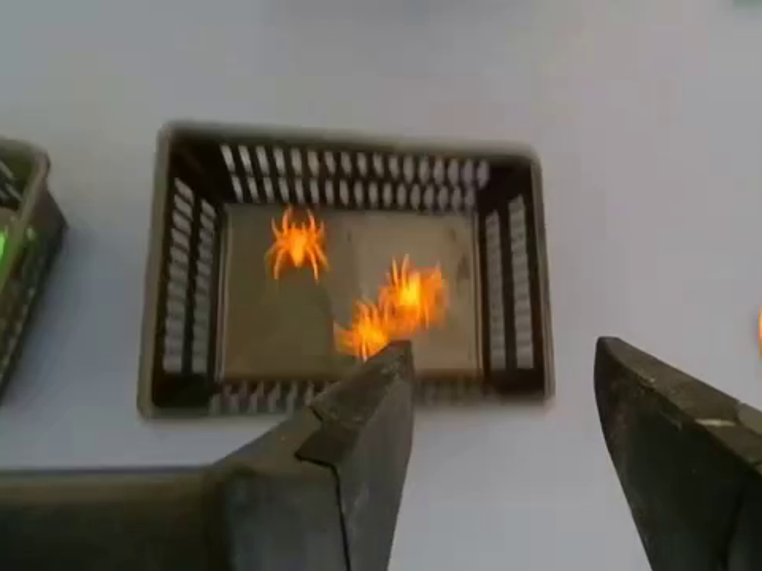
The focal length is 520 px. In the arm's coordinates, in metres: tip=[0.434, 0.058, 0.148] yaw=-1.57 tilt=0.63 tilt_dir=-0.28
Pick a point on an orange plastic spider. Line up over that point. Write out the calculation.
Orange plastic spider: pixel (413, 294)
Spot straight below the gripper: (430, 391)
Offset right in the picture ≈ -0.003 m
Offset up in the picture ≈ 0.048 m
Picture right, in the arm's axes = (cos(yaw), sin(yaw)) = (cos(-1.57), sin(-1.57)) = (0.001, -1.000)
Picture up, in the arm's axes = (-sin(yaw), cos(yaw)) = (1.000, 0.001)
Move = offset right × picture right + offset up × picture up = -0.003 × (0.001, -1.000) + 0.048 × (1.000, 0.001) = (0.048, 0.003) m
Goal = tip + move = (0.434, 0.058) + (0.048, 0.003) = (0.482, 0.061) m
Distance to move = √(0.048² + 0.003²) = 0.048 m
Lined up already (within 0.02 m)? 0.048 ≥ 0.02, so no
